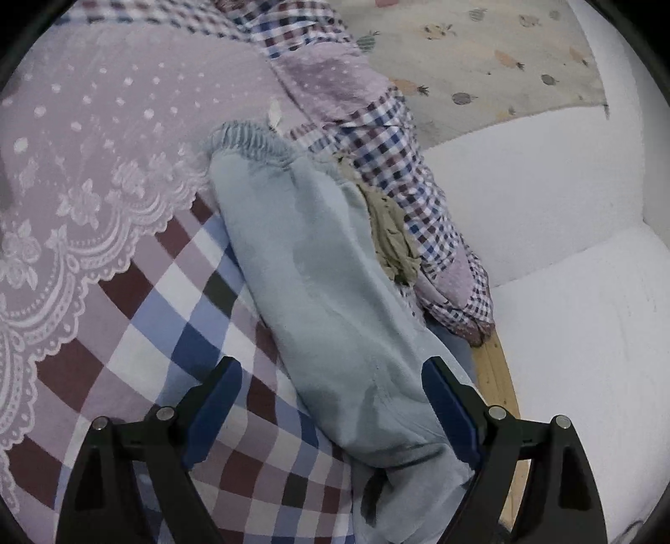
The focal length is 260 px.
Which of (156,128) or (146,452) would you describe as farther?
(156,128)

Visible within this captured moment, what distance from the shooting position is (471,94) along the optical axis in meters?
0.777

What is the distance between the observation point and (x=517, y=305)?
1.390 metres

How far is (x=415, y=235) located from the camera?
78.6 centimetres

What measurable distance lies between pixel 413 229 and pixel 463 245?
0.455m

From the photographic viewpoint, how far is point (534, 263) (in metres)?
1.370

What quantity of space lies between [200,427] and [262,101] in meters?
0.459

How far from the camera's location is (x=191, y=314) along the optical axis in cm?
15.4

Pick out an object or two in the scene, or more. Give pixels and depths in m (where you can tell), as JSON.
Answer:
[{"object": "crumpled olive cloth", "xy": [393, 234], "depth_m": 0.599}, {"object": "checked bedsheet", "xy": [167, 334], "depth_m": 0.132}, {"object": "pink lace-edged cover", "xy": [104, 138]}, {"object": "light grey garment", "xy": [318, 293]}, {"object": "white wall", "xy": [565, 250]}, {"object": "small-checked quilt", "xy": [401, 167], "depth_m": 0.636}]

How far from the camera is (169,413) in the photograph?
6.7 centimetres

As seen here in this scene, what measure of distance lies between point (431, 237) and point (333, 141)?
44.5cm

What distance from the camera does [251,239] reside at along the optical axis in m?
0.202

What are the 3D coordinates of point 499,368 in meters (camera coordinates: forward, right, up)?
(1.172, 0.937, -0.428)

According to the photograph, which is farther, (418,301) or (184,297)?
(418,301)

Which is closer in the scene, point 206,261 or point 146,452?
point 146,452

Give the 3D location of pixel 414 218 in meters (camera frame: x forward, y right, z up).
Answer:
(0.754, 0.260, 0.227)

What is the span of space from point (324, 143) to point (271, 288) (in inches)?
18.23

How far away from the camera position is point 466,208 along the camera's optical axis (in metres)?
1.203
